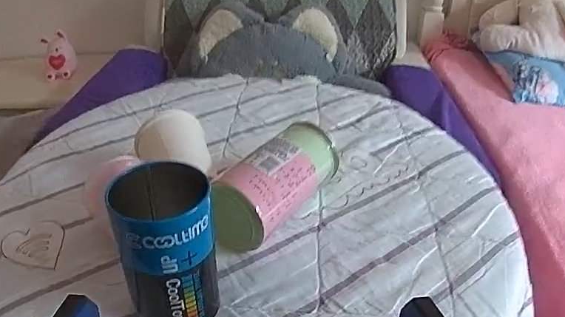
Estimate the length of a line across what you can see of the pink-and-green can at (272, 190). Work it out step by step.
Physical size ≈ 6.2 cm
Endpoints: (243, 159), (294, 213)
Apparent size = √((294 − 243)² + (213 − 159)²) = 74 px
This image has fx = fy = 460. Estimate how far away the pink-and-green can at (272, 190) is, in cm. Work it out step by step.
Depth = focal length × physical size / apparent size = 460 × 6.2 / 74 = 38.5 cm
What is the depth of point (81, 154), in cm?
51.3
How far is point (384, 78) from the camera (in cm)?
114.4
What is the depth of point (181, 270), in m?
0.275
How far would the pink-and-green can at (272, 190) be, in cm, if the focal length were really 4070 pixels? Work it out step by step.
Depth = focal length × physical size / apparent size = 4070 × 6.2 / 74 = 341.0 cm
